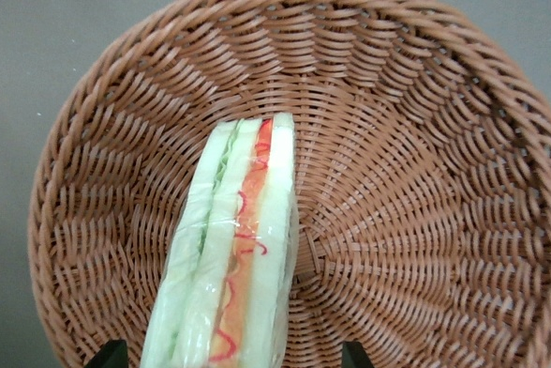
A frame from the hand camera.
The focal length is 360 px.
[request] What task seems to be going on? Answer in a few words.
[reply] Moving a sandwich in or out of a basket
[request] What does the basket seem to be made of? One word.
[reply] Wicker
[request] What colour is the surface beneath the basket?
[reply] The surface is grey.
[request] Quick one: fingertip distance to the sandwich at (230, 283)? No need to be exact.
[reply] 37 millimeters.
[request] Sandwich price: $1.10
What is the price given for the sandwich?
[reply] $1.10
